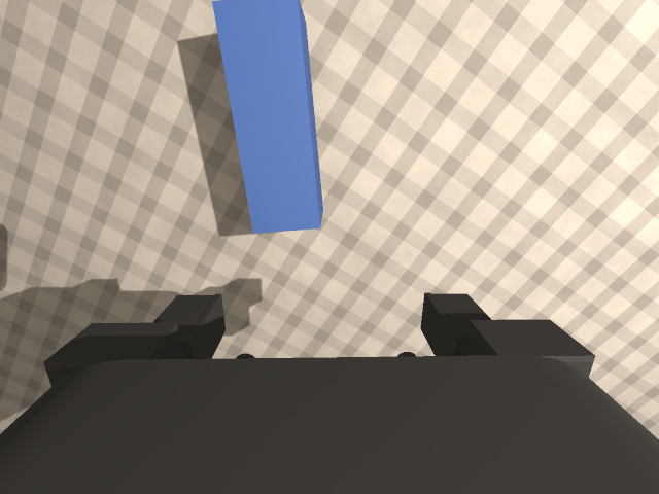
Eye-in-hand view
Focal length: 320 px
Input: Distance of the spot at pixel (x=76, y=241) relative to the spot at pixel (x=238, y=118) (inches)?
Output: 8 in
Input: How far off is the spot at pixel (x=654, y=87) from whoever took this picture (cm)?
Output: 22 cm
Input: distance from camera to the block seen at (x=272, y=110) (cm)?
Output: 19 cm
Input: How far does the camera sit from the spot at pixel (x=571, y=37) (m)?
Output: 0.21 m
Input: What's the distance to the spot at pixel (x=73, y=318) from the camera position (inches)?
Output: 12 in
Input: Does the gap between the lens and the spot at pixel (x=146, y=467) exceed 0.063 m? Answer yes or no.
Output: No
